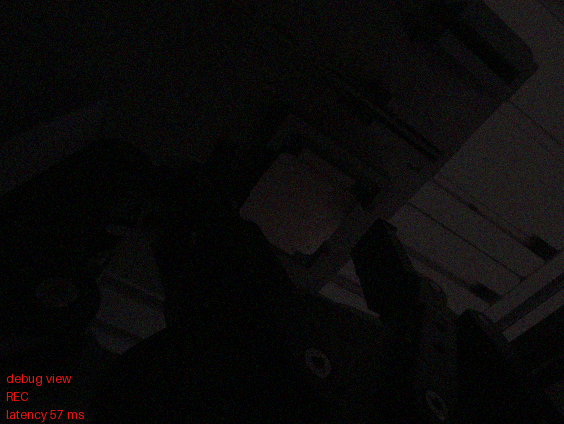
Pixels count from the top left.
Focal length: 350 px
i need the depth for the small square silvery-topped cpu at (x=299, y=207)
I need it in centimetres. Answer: 15.7 cm
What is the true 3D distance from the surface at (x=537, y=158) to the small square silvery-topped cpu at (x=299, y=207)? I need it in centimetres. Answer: 11.9 cm
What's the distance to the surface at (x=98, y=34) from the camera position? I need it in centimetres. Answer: 13.8 cm
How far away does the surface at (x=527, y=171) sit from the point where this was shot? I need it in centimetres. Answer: 17.1 cm
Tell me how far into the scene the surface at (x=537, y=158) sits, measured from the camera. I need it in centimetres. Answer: 16.7 cm
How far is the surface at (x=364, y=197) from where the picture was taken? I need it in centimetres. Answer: 16.0 cm
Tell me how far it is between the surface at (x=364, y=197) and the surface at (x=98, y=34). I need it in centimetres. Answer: 13.1 cm
